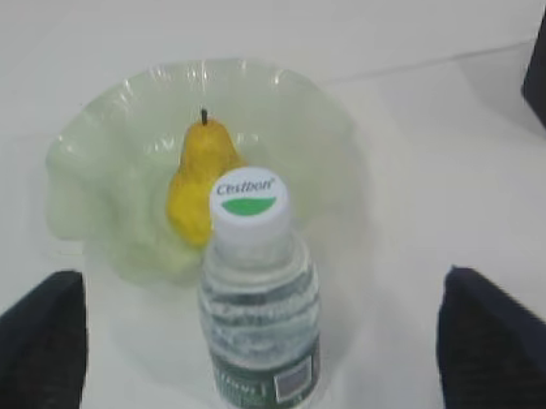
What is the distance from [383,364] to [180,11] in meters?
0.429

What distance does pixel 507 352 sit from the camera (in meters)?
0.094

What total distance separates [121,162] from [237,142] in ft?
0.308

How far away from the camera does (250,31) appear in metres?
0.627

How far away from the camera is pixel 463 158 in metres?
0.502

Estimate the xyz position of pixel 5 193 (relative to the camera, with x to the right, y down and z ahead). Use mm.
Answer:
(-212, -9, 504)

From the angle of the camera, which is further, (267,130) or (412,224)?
(267,130)

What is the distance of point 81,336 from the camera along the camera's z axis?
0.119 m

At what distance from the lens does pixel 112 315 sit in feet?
1.405

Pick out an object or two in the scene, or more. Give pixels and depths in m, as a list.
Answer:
- bottle (258, 311): 0.284 m

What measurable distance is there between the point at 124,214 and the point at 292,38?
0.846ft

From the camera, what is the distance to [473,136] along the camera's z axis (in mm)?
516

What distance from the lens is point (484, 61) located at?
575mm

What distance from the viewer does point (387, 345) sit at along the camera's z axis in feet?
1.329

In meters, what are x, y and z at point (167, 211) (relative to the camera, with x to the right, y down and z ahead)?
(-0.071, 0.005, 0.430)

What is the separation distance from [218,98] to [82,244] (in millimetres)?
155

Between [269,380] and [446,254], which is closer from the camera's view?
[269,380]
